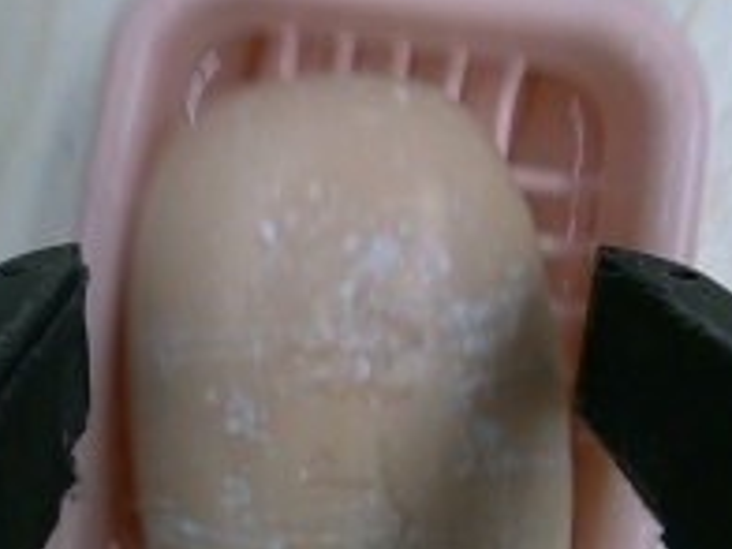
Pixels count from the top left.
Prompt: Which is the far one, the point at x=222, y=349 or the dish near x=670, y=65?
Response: The dish near x=670, y=65.

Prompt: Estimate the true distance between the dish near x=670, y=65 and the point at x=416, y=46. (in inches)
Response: Approx. 1.4 inches.

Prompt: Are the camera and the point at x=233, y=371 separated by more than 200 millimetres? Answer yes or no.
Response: No.

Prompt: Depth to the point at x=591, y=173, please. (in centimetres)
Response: Approx. 12.6 centimetres.

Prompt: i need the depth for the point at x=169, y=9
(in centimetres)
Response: Approx. 11.4 centimetres.

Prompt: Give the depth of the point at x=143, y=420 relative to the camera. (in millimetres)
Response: Approx. 88 millimetres.

